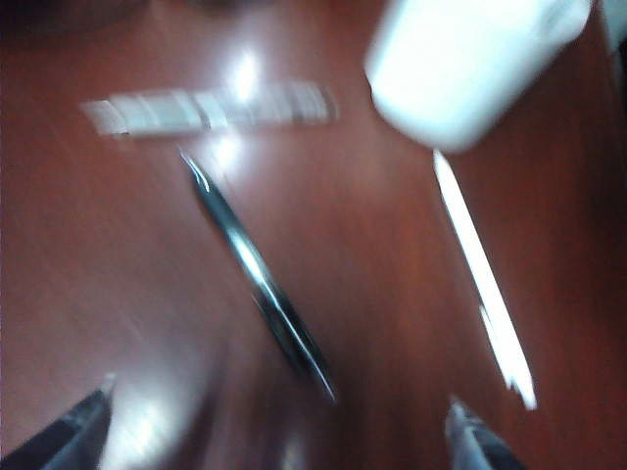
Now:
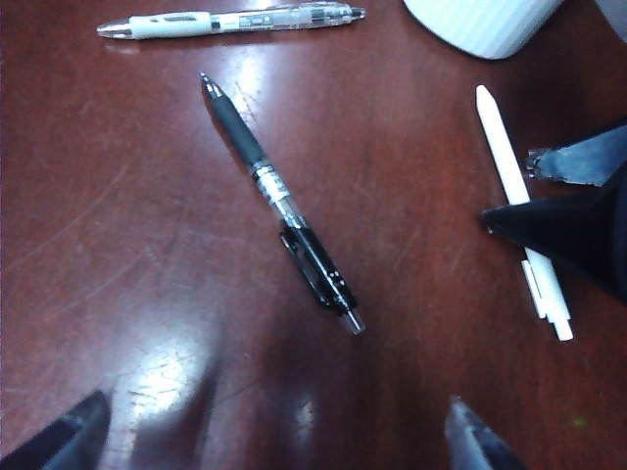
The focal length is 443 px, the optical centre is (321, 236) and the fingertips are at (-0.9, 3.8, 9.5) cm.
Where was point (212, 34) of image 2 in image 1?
[202, 133]
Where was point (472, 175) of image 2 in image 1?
[434, 237]
